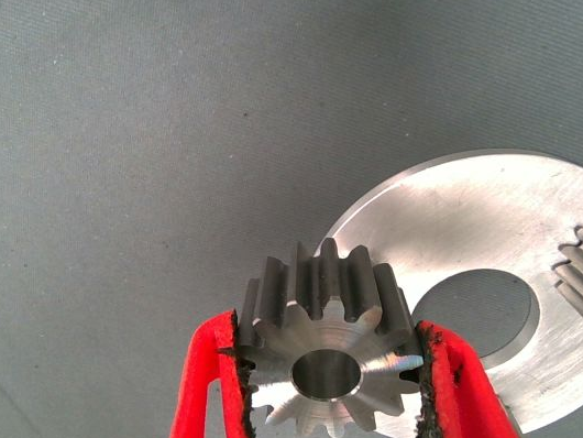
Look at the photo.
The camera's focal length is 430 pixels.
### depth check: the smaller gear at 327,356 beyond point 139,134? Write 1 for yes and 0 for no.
0

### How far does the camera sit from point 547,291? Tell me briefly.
167 millimetres from the camera.

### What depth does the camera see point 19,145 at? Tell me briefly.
Roughly 156 millimetres from the viewpoint.

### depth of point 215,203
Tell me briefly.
Estimated at 164 millimetres.

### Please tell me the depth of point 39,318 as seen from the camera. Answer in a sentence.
That's 186 millimetres.

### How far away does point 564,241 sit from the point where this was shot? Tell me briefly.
157 millimetres, roughly.

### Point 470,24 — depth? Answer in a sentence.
It's about 139 millimetres away.

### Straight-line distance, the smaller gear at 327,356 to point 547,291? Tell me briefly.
118 millimetres or so.

